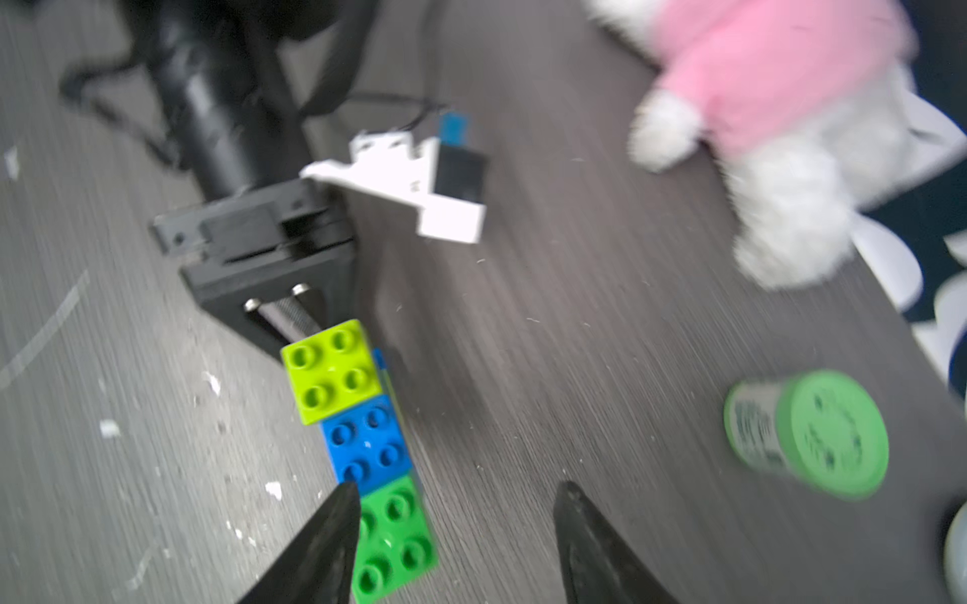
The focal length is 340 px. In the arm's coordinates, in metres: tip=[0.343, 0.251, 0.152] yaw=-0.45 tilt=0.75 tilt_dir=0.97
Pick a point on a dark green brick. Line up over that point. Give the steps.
Dark green brick: pixel (399, 527)
Going straight down, the gripper lands at: (440, 444)
Offset right in the image ~ -0.020 m
Offset up in the image ~ -0.019 m
Image right, in the arm's axes = (cos(yaw), sin(yaw)) = (cos(-0.45), sin(-0.45)) = (0.900, -0.435)
Image up, in the arm's axes = (-sin(yaw), cos(yaw)) = (0.435, 0.900)
Move = offset right * image right + offset up * image up = -0.020 * (0.900, -0.435) + (-0.019) * (0.435, 0.900) = (-0.026, -0.008) m
New position = tip + move = (0.343, 0.251) + (-0.026, -0.008) = (0.317, 0.243) m
Length of the move = sqrt((-0.026)**2 + (-0.008)**2) = 0.027 m
Lined up before the move (within 0.02 m)? 0.027 >= 0.02, so no
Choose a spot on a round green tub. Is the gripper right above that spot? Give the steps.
Round green tub: pixel (817, 434)
Going straight down, the gripper lands at: (440, 444)
Offset right in the image ~ 0.229 m
Offset up in the image ~ 0.009 m
Image right, in the arm's axes = (cos(yaw), sin(yaw)) = (cos(-0.45), sin(-0.45)) = (0.900, -0.435)
Image up, in the arm's axes = (-sin(yaw), cos(yaw)) = (0.435, 0.900)
Move = offset right * image right + offset up * image up = 0.229 * (0.900, -0.435) + 0.009 * (0.435, 0.900) = (0.210, -0.092) m
New position = tip + move = (0.343, 0.251) + (0.210, -0.092) = (0.553, 0.159) m
Length of the move = sqrt(0.210**2 + (-0.092)**2) = 0.229 m
Lined up (within 0.02 m)? 0.229 >= 0.02, so no
